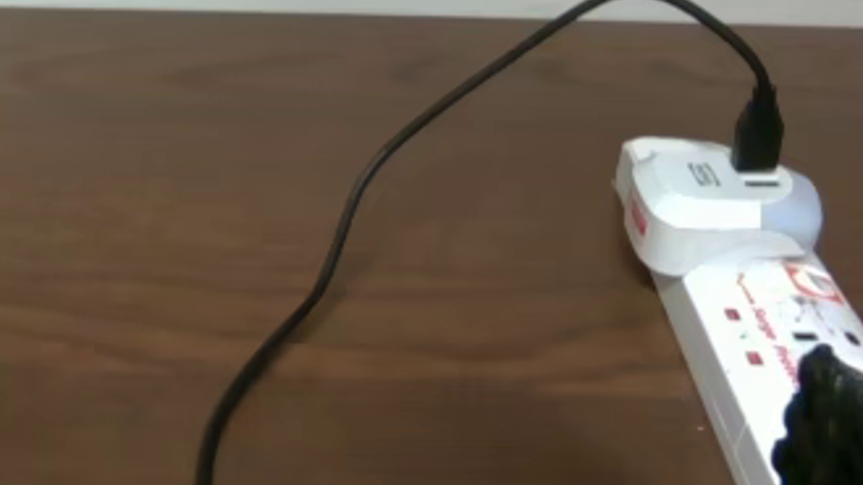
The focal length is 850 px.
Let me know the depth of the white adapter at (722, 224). 32.5 centimeters
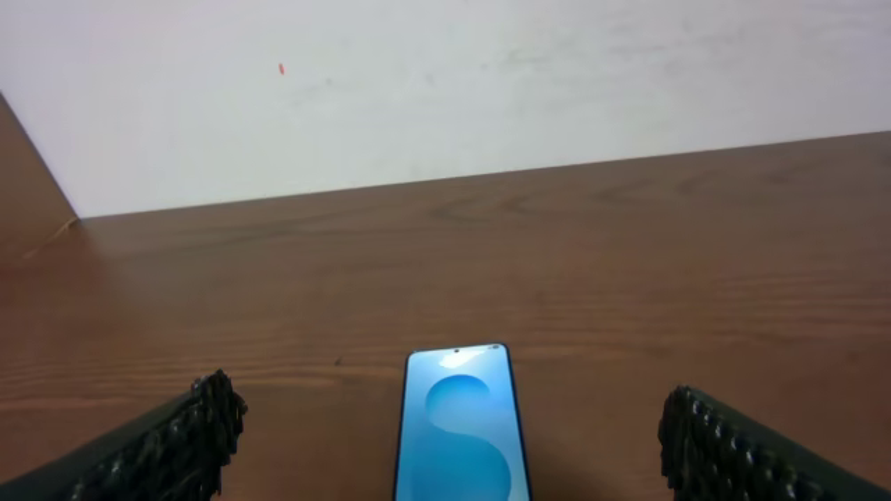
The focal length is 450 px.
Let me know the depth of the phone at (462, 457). 25.8 centimeters
